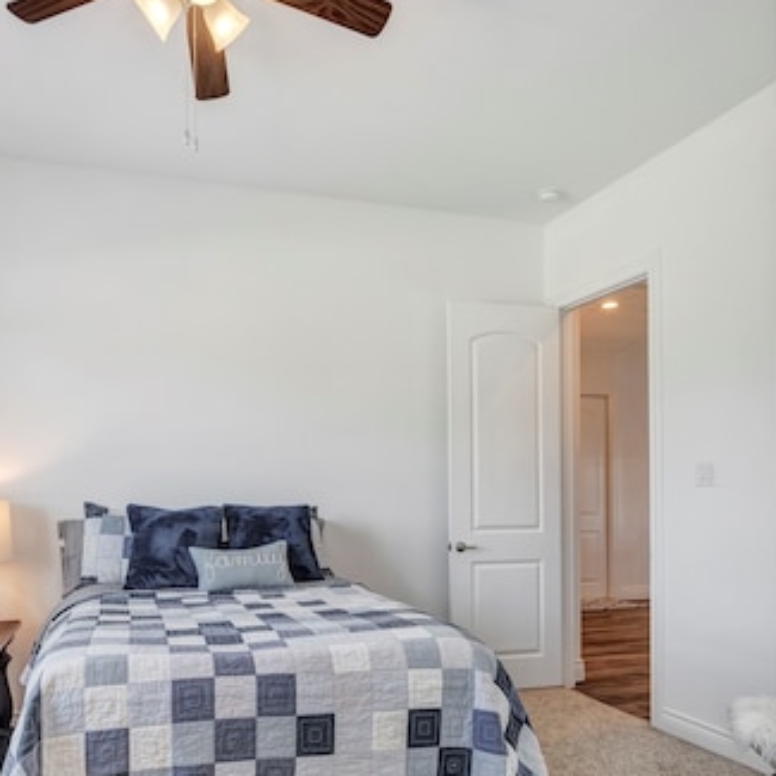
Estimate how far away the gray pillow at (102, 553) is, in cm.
312.9
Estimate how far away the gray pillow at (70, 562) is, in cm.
325.0
